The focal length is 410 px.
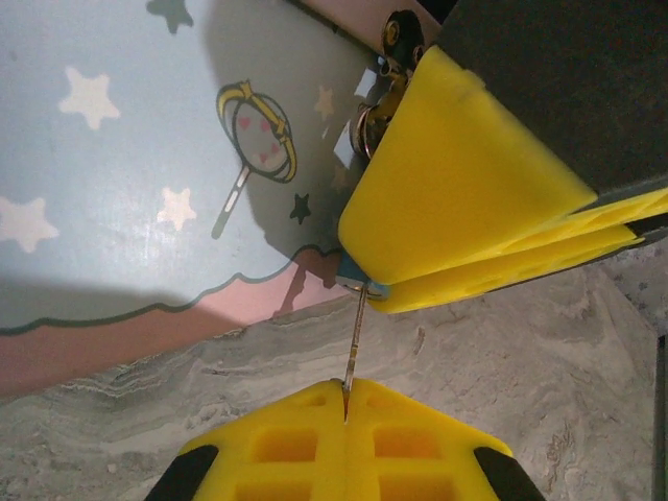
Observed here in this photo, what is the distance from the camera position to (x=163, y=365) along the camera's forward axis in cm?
15.8

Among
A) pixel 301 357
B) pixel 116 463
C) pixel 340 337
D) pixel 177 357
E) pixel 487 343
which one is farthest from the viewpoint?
pixel 487 343

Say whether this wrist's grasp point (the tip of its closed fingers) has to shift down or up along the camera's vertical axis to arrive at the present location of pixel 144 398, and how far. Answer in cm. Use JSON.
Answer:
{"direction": "down", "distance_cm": 1.8}

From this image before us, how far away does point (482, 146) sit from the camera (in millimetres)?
62

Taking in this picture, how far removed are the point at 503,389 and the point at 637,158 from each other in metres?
0.258

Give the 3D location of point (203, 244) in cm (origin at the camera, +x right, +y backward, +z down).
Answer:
(-2.0, -6.1, -0.1)

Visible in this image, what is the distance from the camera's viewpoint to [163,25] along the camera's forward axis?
0.159ft

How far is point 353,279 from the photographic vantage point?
3.24 inches

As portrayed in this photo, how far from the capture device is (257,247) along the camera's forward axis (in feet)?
0.234

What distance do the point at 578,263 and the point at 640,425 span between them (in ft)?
1.217

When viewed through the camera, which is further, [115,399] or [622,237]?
[115,399]

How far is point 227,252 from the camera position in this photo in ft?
0.216

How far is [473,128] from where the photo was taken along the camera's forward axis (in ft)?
0.203

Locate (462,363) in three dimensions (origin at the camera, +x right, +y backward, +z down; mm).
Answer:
(82, -269, 74)

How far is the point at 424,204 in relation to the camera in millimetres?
68

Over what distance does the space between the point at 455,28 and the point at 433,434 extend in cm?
6.7

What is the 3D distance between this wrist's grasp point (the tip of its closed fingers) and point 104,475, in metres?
0.091

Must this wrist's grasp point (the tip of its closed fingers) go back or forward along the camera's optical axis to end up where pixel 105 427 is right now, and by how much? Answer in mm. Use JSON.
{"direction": "forward", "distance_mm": 43}

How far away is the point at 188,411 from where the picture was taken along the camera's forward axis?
154mm

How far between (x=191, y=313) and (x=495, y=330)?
0.975 feet

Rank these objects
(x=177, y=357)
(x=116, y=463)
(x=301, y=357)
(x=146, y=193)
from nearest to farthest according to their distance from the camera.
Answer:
(x=146, y=193) < (x=116, y=463) < (x=177, y=357) < (x=301, y=357)

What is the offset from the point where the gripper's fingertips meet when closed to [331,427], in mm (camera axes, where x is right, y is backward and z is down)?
(-3, 23, -5)

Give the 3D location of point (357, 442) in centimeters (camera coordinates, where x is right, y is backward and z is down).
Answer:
(0.3, -6.5, 3.1)

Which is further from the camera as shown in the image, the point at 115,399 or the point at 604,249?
the point at 115,399

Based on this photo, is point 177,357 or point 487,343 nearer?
point 177,357

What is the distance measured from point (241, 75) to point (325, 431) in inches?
2.28

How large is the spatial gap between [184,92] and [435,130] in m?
0.037
